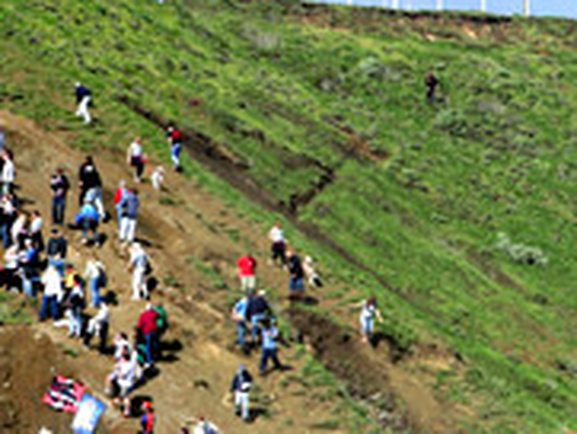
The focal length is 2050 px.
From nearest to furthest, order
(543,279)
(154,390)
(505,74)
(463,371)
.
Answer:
(154,390), (463,371), (543,279), (505,74)

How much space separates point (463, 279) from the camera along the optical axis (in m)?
57.4

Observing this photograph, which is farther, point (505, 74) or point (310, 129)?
point (505, 74)

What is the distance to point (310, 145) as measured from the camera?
64.1 m

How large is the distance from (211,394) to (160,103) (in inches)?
824

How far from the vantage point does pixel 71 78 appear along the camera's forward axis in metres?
57.7

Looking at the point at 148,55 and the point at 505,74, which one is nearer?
the point at 148,55

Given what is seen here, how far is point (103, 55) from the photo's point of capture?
6216cm

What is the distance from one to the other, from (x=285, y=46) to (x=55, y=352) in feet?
122

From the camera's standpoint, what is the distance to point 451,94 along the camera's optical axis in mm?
75129

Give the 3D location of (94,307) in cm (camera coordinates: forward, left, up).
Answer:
(4117, 389, -182)

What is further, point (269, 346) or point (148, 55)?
point (148, 55)

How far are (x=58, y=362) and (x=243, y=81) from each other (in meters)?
30.3

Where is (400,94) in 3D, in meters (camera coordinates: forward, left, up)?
(73.66, -4.00, 4.40)

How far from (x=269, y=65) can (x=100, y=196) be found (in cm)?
2766

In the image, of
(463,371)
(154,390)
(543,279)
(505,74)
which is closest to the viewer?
(154,390)

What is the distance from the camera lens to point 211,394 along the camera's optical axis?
39.7 metres

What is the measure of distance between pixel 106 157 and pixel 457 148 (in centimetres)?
2136

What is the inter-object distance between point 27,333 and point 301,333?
7.09 metres

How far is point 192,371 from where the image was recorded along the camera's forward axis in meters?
40.2

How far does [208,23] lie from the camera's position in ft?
243

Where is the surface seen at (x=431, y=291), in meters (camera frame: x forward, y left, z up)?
(54.17, -3.79, -1.98)

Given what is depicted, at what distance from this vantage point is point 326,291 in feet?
157
